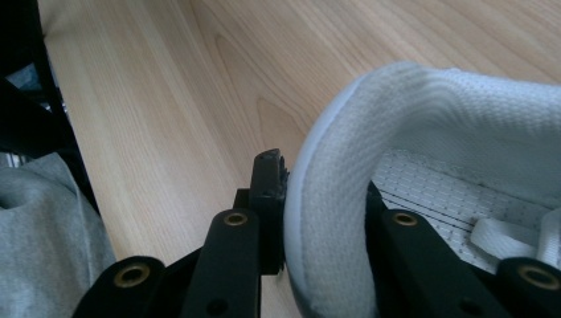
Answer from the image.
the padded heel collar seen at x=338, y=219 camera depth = 7 cm
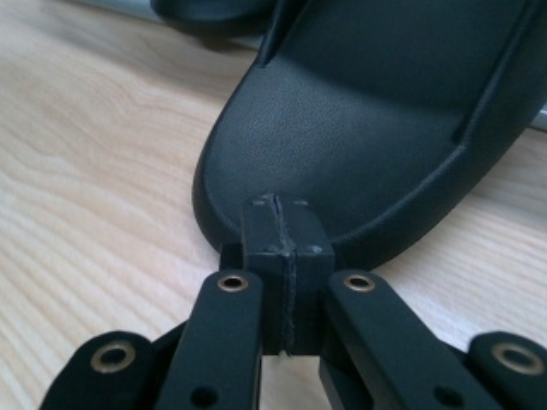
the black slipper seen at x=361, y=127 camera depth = 11 cm
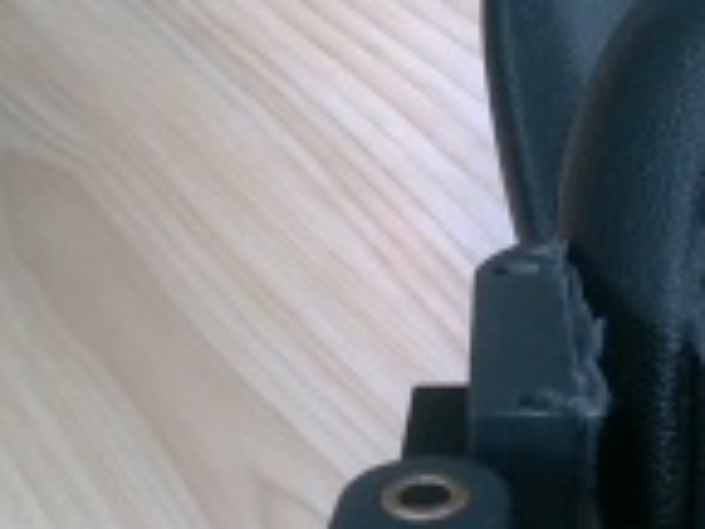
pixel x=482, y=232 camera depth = 22 cm
